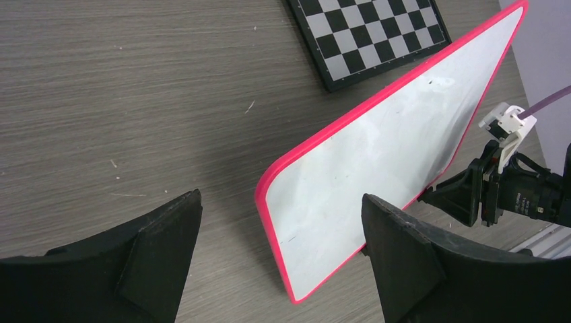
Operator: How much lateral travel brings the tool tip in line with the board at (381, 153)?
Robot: The left-right offset of the board at (381, 153) with respect to the end effector is 9.3 cm right.
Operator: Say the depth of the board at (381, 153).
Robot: Measured from the camera, the board at (381, 153) is 27.4 cm away.
